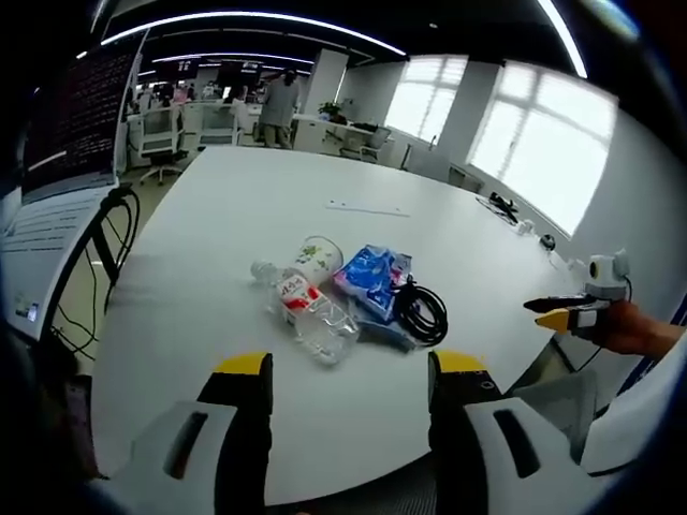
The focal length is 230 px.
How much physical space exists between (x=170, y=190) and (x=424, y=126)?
4.089 m

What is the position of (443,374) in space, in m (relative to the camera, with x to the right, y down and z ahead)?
(0.039, 0.050, 0.080)

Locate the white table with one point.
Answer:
(268, 204)

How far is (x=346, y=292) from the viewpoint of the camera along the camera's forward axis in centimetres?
34.1

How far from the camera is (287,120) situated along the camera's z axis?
95.97 inches

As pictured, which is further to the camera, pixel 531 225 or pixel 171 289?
pixel 531 225

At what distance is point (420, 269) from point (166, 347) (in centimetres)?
48.7

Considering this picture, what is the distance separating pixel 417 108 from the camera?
350.4 cm

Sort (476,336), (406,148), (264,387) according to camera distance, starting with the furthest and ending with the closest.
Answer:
(406,148) > (476,336) > (264,387)

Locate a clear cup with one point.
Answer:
[315,258]

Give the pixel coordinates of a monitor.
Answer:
[75, 118]

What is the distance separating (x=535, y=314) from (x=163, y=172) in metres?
3.439

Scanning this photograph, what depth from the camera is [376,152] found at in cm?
321.1

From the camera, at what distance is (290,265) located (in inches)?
12.39

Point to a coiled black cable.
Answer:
(424, 311)

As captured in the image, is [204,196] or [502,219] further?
[502,219]

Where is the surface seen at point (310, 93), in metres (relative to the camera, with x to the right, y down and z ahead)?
(-1.029, -4.180, 4.721)

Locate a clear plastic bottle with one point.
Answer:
(311,311)

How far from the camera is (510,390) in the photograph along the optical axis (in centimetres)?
27.4

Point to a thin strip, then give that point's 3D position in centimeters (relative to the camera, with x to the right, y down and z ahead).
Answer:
[366,208], at (4.7, -13.8, 65.9)

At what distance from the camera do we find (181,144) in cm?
189.2

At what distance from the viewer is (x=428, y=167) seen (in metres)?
1.897

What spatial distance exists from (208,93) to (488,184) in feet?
12.631
